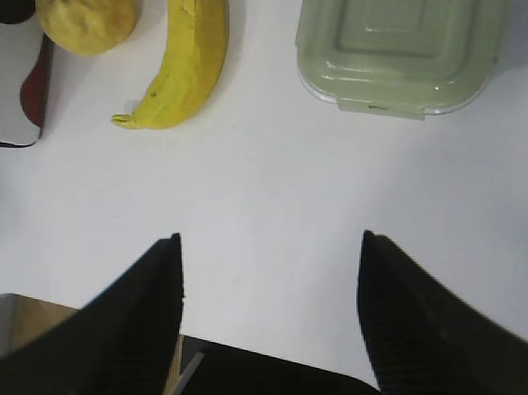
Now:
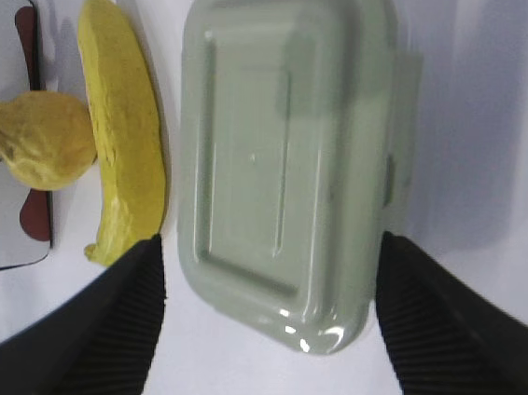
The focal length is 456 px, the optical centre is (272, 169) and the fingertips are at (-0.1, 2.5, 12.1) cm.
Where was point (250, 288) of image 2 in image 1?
[386, 63]
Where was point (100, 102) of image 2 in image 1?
out of view
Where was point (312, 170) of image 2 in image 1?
out of view
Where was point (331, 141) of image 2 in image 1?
out of view
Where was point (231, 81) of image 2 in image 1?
out of view
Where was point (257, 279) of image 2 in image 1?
[395, 55]
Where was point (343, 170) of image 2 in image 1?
out of view
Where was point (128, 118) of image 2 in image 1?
out of view
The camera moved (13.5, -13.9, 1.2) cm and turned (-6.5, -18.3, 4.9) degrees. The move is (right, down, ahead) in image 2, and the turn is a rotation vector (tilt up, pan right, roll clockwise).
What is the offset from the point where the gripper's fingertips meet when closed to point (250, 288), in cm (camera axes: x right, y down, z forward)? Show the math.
Same point in image 1: (386, 63)
Lens distortion: small
Without the rotation = (386, 63) rotated by (6.5, 18.3, -4.9) degrees = (554, -32)
Parallax in y = -32 − 288 = -320 px
Pixels from centre = -32 − 169 = -201 px
Depth = (focal length × move down − pixels from centre × move ahead) / parallax = (456 × (-13.9) − (-201) × 1.2) / (-320) = (-6338.4 − (-241.2)) / (-320) = -6097.2 / (-320) = 19.1 cm
Right of the camera = (x − centre x) × depth / focal length = (250 − 272) × 19.1 / 456 = -0.9 cm
Down from the camera = (y − centre y) × depth / focal length = (288 − 169) × 19.1 / 456 = 5.0 cm
Offset = (right, down, depth) − fingertips = (-0.9, 5.0, 19.1) − (-0.1, 2.5, 12.1) = (-0.8, 2.5, 7.0) cm
Between the fingers? no
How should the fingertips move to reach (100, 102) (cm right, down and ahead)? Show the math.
Same point in image 1: out of view, so can't triangulate
Estimated depth ≈ 29.3 cm
Right of the camera = (x − centre x) × depth / focal length = (100 − 272) × 29.3 / 456 = -11.1 cm
Down from the camera = (y − centre y) × depth / focal length = (102 − 169) × 29.3 / 456 = -4.3 cm
Offset = (right, down, depth) − fingertips = (-11.1, -4.3, 29.3) − (-0.1, 2.5, 12.1) = (-11.0, -6.8, 17.2) cm
Between the fingers? no
